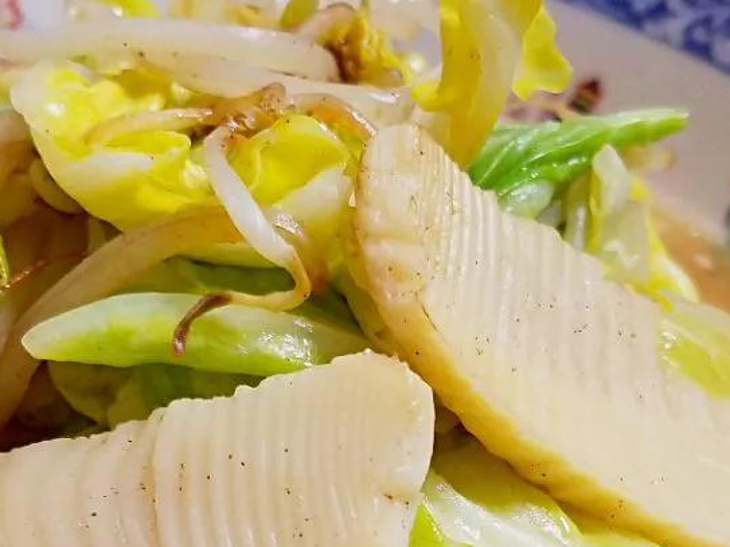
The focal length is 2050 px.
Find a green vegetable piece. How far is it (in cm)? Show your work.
Position in the image: (203, 344)
Edges: (27, 333), (362, 340)
Size in pixels = √((362 - 27)² + (340 - 333)²) = 335 px
Real size ≈ 4.8 cm
Depth = focal length · real size / size in pixels = 2050 · 4.8 / 335 = 29.4 cm
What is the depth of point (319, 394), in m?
0.276
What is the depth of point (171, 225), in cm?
29.9
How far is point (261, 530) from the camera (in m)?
0.272
